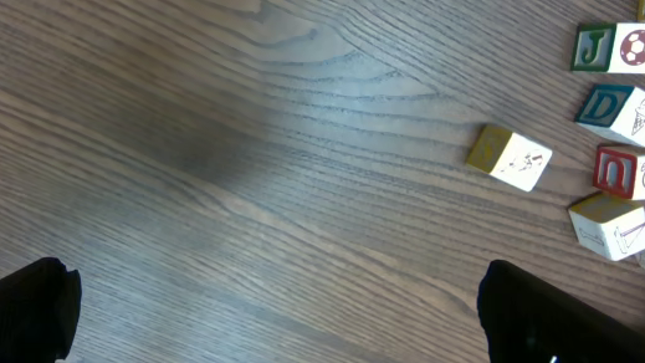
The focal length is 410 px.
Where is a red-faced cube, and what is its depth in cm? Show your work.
Pixel: (626, 164)
Opposite edges: (627, 147), (627, 198)
Span in the image = 198 − 147 = 51 px
True span ≈ 3.4 cm
Depth = focal length × true span ÷ span in the image = 410 × 3.4 ÷ 51 = 27.3 cm
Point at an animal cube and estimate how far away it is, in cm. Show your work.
Pixel: (507, 156)
Opposite edges: (499, 178), (519, 136)
Span in the image = √((519 − 499)² + (178 − 136)²) = 47 px
True span ≈ 2.8 cm
Depth = focal length × true span ÷ span in the image = 410 × 2.8 ÷ 47 = 24.4 cm
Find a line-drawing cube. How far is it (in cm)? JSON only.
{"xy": [618, 113], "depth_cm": 25.1}
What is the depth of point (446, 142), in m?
0.279
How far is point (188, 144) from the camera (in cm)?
26.9
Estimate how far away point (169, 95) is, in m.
0.262
